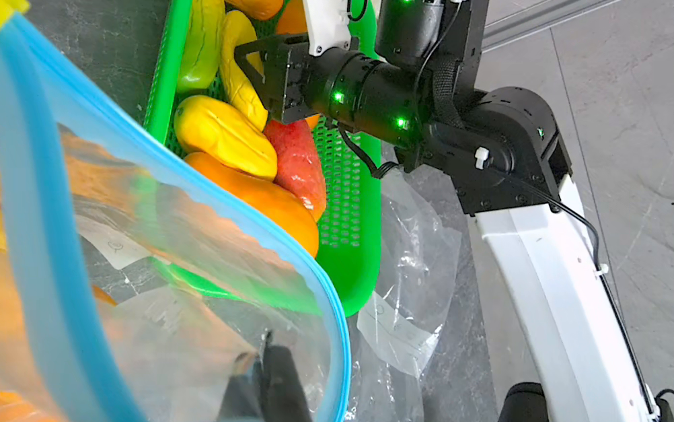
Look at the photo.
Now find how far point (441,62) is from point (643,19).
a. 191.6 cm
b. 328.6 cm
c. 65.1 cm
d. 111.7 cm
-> c
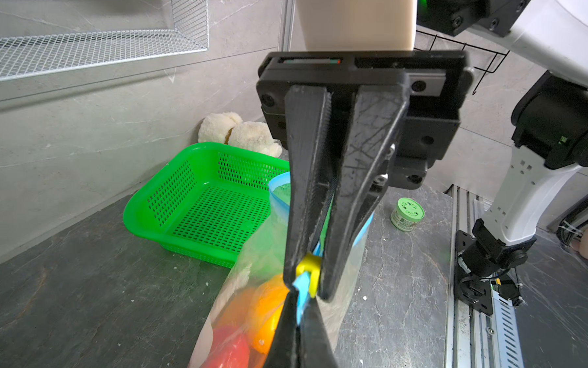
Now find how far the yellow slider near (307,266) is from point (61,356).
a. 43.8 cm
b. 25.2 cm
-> a
